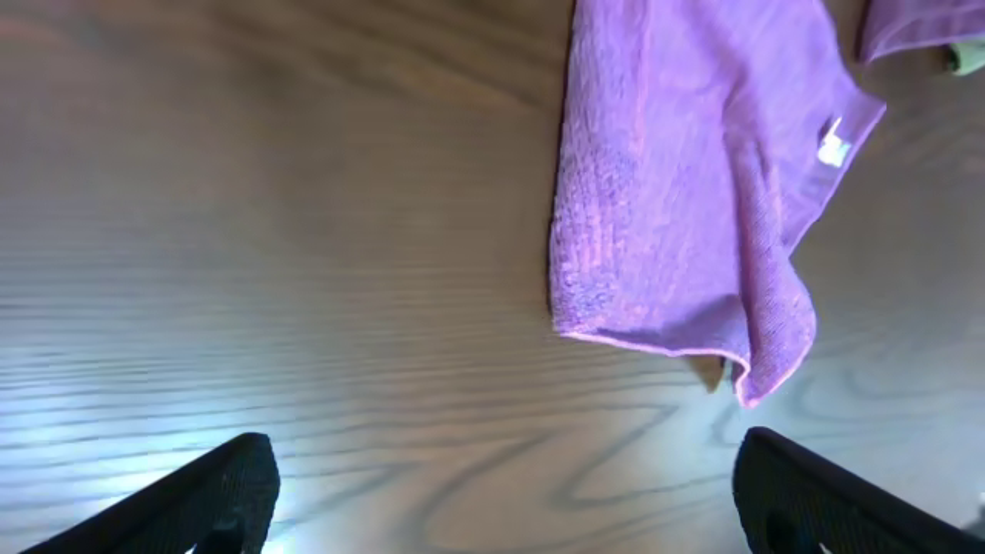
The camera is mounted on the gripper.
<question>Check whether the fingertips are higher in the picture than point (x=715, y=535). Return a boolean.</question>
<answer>True.</answer>
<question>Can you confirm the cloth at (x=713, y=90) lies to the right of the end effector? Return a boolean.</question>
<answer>True</answer>
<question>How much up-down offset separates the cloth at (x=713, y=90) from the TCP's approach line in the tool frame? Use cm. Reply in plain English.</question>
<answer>4.2 cm up in the tool frame.</answer>
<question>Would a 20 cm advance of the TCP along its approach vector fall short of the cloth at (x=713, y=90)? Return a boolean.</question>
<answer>True</answer>
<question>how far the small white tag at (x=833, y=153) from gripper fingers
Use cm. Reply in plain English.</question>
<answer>approx 38.4 cm</answer>
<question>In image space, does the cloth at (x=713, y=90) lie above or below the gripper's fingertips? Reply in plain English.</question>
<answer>In the picture, the cloth at (x=713, y=90) is above the gripper's fingertips.</answer>
